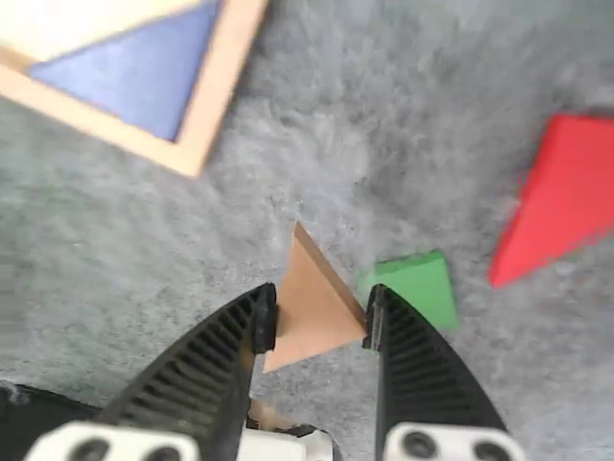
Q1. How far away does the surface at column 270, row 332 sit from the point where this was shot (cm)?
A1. 11.5

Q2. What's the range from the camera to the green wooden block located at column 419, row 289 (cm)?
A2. 17.8

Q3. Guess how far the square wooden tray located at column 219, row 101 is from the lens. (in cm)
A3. 13.9

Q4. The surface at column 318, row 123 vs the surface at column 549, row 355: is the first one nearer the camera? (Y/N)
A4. Y.

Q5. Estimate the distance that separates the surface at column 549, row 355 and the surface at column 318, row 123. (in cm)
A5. 15.8

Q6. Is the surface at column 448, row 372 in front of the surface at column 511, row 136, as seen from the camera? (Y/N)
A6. Y.

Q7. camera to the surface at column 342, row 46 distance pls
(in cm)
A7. 13.7

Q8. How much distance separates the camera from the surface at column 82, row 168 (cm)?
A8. 16.4

